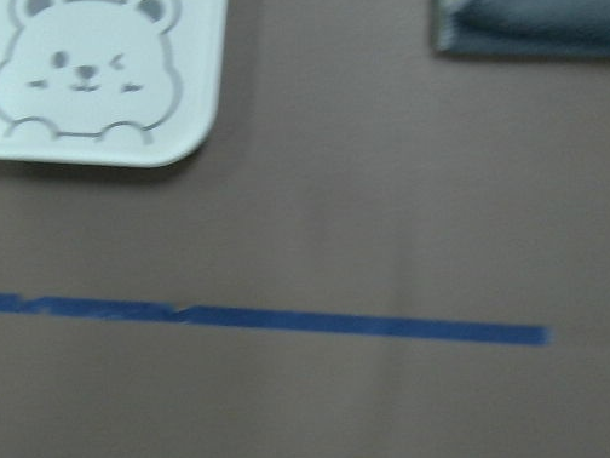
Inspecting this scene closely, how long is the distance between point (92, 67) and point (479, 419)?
271 millimetres

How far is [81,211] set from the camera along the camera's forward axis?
289 mm

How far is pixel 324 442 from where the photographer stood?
0.918 feet

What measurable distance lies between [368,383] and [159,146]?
6.40 inches

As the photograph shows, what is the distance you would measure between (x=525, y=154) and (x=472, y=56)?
6.0 centimetres

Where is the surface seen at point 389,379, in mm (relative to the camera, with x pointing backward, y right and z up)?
(-284, 42, -76)

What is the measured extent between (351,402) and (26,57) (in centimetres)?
25.0

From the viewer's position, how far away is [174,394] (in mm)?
280

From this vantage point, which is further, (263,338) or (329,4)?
(329,4)

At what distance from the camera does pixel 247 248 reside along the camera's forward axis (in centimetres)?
29.0

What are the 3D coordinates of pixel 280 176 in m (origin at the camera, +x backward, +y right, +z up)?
(-0.295, -0.013, 0.028)

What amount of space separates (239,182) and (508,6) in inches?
6.55

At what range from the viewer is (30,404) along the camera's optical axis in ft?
0.914

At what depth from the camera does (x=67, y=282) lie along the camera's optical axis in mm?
286

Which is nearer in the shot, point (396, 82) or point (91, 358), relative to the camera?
point (91, 358)

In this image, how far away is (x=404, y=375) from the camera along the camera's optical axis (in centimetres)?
28.5

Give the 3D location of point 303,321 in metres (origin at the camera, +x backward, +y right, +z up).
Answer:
(-0.286, -0.001, -0.047)

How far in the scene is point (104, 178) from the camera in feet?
0.958

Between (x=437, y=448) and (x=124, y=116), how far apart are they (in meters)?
0.234

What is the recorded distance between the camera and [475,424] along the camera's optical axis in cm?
28.4
